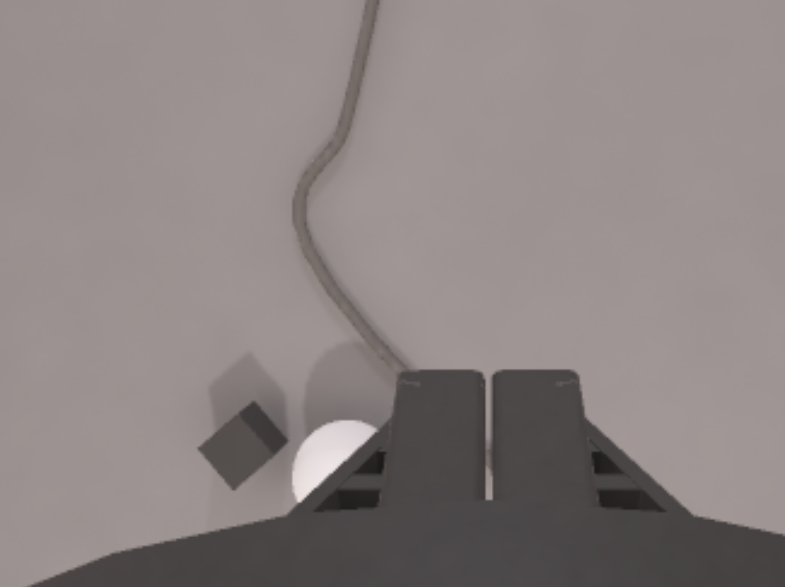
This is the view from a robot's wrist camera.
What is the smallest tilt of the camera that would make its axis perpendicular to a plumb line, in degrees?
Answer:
79
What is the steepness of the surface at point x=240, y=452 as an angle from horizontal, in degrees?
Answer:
0
